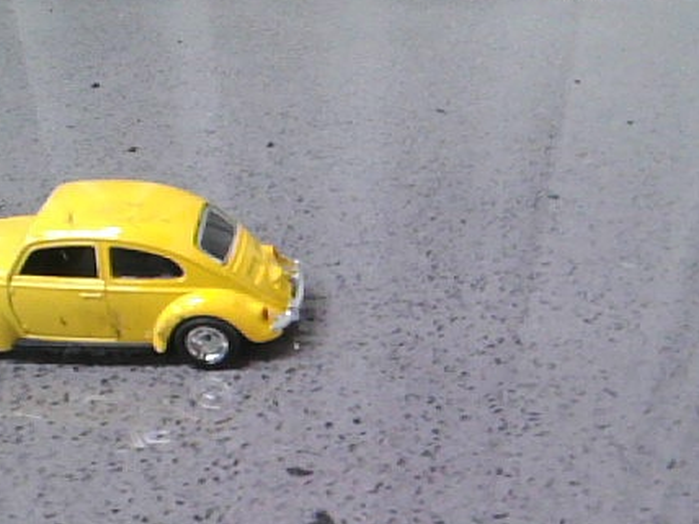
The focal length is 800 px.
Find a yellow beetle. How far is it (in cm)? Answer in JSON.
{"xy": [120, 262], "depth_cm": 21.5}
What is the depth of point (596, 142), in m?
0.367
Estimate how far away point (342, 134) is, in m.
0.375
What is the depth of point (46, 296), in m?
0.219
